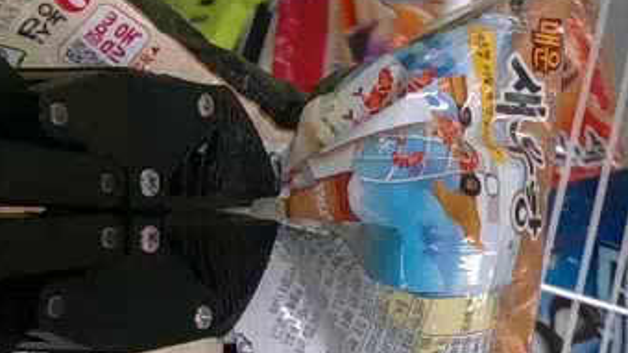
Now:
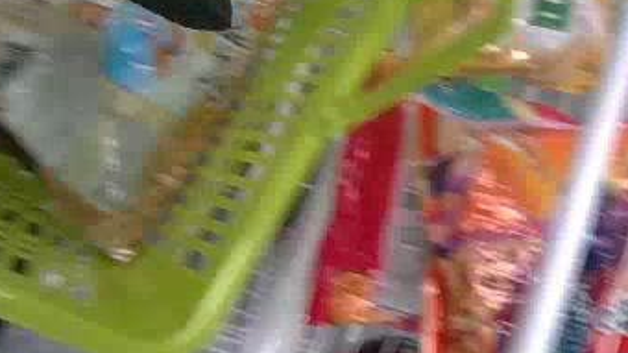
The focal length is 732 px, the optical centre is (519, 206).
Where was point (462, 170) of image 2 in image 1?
[378, 37]
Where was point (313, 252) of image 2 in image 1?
hidden
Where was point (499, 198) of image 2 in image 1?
hidden
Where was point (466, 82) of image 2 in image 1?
out of view
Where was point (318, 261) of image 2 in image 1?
hidden
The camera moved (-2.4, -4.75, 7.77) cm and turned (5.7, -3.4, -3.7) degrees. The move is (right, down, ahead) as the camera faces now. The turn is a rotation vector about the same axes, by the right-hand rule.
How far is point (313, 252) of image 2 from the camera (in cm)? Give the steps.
Same point in image 1: hidden, so can't triangulate
Estimated depth ~ 45.1 cm
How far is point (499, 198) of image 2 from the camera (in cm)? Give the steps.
Same point in image 1: hidden, so can't triangulate
Estimated depth ~ 41.3 cm
